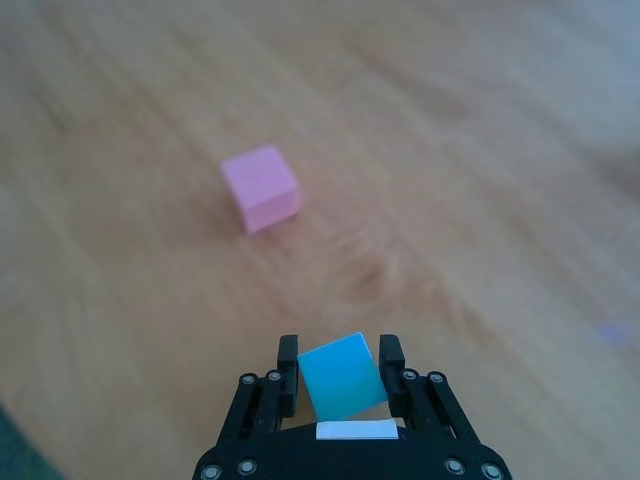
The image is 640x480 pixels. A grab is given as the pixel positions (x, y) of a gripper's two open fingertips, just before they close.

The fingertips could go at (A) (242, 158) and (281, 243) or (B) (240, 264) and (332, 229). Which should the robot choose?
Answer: A

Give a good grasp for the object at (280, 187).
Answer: [[217, 216], [304, 180]]

